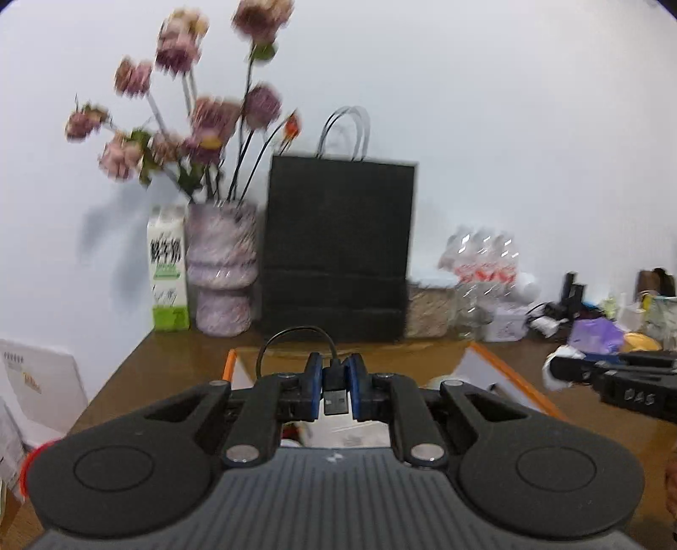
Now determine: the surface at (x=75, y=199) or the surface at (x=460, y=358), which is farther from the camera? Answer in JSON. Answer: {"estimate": "surface at (x=75, y=199)"}
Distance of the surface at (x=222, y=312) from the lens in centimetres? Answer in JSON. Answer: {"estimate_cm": 54.7}
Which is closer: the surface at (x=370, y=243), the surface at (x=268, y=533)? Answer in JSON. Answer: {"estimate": "surface at (x=268, y=533)"}
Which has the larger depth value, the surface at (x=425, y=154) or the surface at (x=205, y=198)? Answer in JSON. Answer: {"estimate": "surface at (x=425, y=154)"}
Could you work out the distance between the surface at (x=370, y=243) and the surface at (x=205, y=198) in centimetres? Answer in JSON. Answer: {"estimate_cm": 30.2}
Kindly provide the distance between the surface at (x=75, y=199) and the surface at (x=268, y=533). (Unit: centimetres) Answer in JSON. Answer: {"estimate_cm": 83.2}
